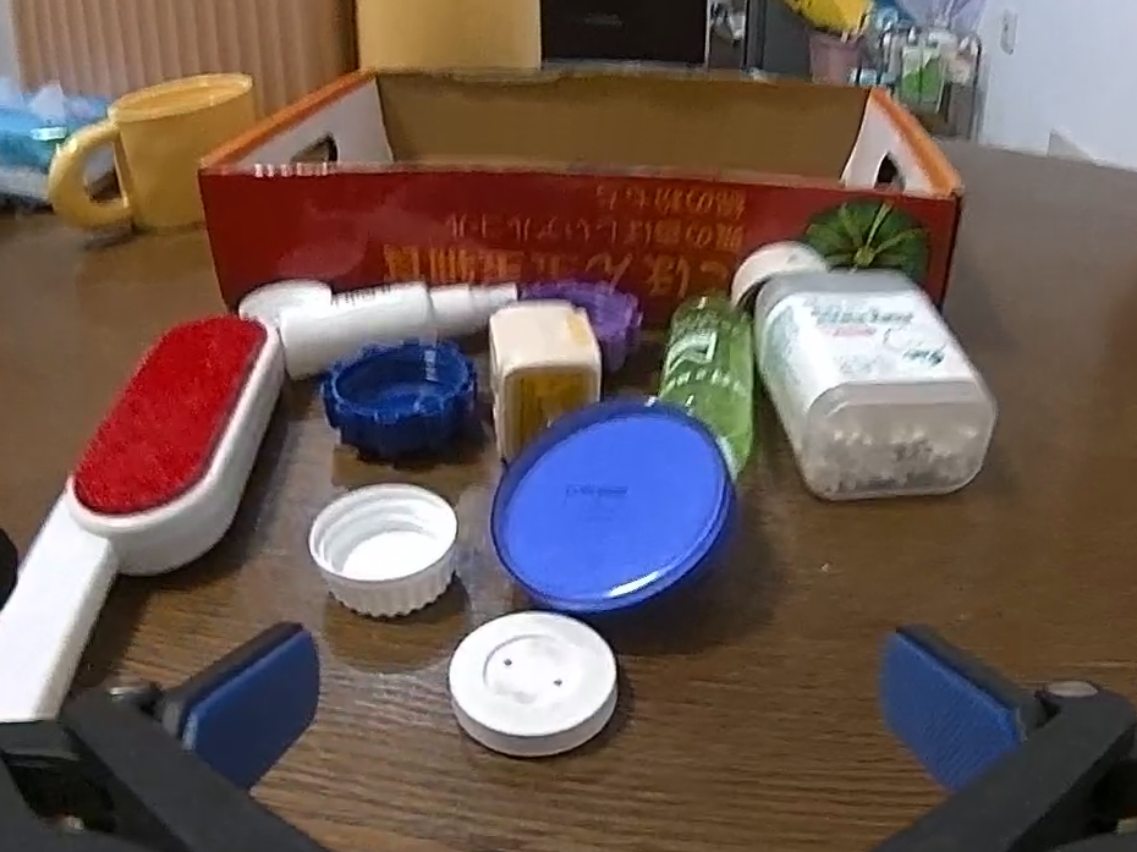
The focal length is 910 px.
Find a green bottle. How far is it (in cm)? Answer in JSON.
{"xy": [712, 367], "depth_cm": 29.4}
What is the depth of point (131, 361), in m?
0.36
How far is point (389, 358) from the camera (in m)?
0.32
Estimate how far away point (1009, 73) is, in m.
1.71
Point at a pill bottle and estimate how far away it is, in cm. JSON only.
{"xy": [871, 384], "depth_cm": 26.8}
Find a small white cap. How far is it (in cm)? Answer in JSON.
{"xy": [531, 685], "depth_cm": 20.8}
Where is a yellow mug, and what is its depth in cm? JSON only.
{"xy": [164, 154], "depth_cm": 47.3}
